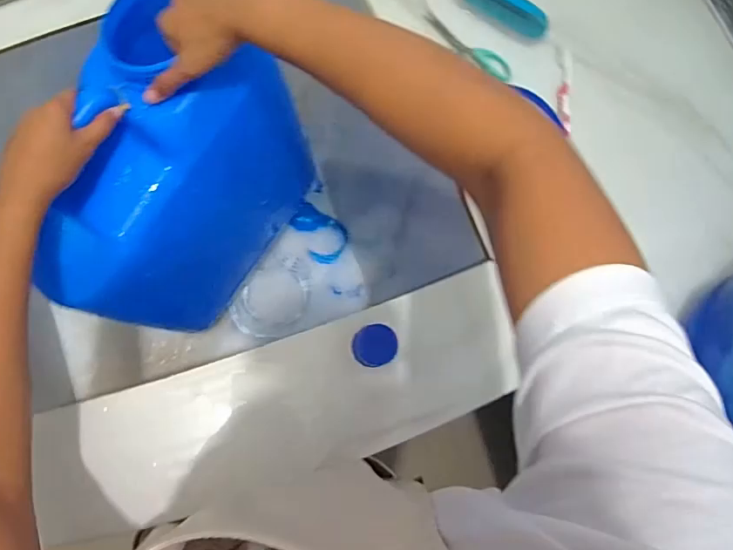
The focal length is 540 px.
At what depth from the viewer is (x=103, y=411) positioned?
427 millimetres

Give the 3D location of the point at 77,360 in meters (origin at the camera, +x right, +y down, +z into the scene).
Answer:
(-0.463, 0.149, 0.778)

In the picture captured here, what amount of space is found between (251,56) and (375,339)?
0.27 meters

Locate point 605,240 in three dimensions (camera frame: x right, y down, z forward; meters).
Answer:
(0.112, -0.014, 0.233)

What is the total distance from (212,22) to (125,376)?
2.103ft

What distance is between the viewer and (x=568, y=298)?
0.690 ft

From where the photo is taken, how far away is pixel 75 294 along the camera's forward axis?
41.2 centimetres

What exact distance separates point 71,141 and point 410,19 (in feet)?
1.35

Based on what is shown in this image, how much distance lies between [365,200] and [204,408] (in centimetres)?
55.0

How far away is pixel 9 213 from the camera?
31.8 centimetres

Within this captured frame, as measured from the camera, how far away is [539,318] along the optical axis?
0.711 feet

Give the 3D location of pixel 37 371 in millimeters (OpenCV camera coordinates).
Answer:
(-540, 174, 769)

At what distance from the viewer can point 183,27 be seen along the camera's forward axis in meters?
0.36

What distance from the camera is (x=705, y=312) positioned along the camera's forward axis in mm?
529

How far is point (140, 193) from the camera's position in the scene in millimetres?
430

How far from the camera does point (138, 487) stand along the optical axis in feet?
1.36
